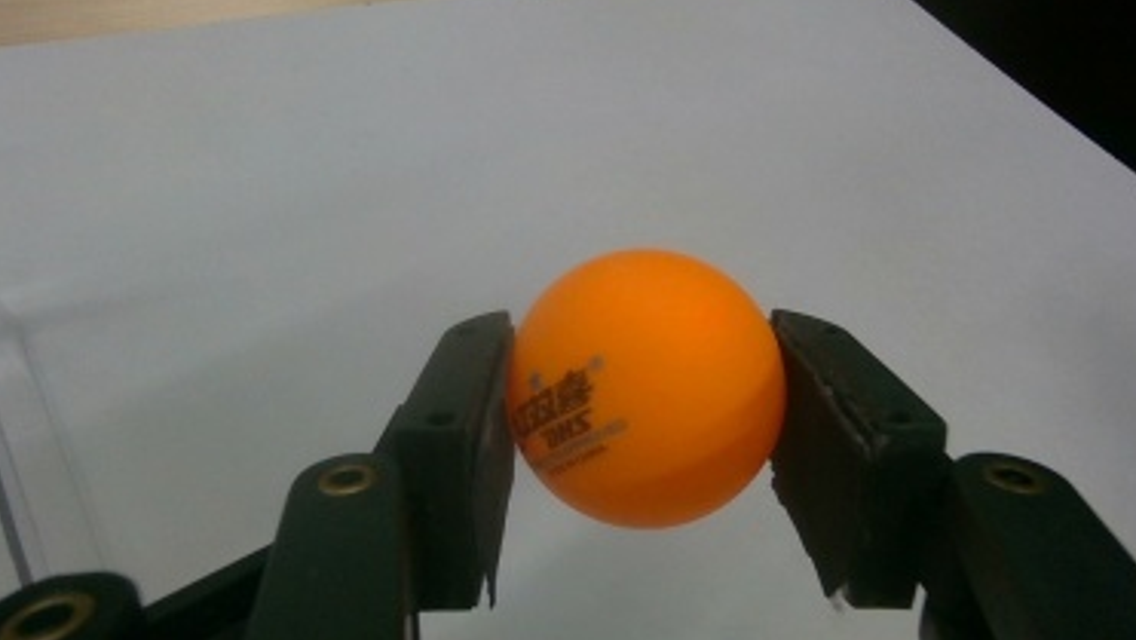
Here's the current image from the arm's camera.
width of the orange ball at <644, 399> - 3.4cm
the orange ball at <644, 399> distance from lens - 7.0cm
